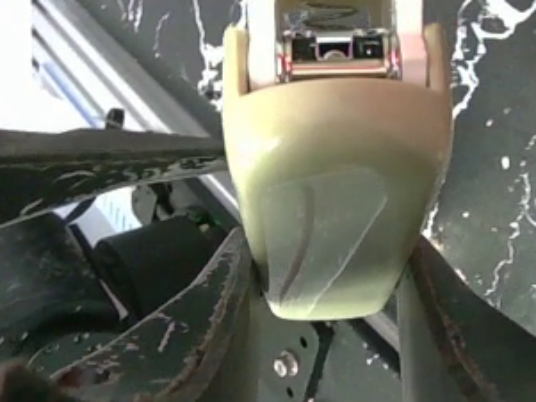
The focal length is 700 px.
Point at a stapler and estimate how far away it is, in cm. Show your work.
Pixel: (335, 66)
Endpoints: (223, 101), (449, 96)
Apparent size = √((449 − 223)² + (101 − 96)²) = 226 px
Real size ≈ 2.9 cm
Distance from the camera = focal length × real size / apparent size = 700 × 2.9 / 226 = 9.0 cm
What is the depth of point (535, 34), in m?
0.229
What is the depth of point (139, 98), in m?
0.455
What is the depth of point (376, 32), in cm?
9.2
